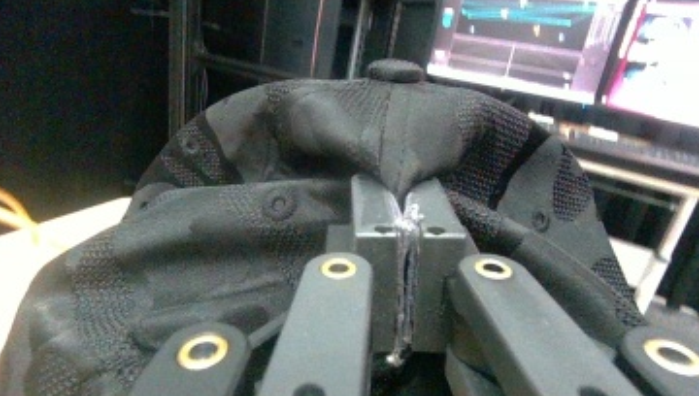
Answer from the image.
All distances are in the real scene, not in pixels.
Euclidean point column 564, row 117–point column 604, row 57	0.24 m
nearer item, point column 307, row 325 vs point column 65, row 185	point column 307, row 325
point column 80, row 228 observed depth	0.67 m
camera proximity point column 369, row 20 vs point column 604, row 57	point column 604, row 57
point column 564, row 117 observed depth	1.51 m
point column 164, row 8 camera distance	1.48 m
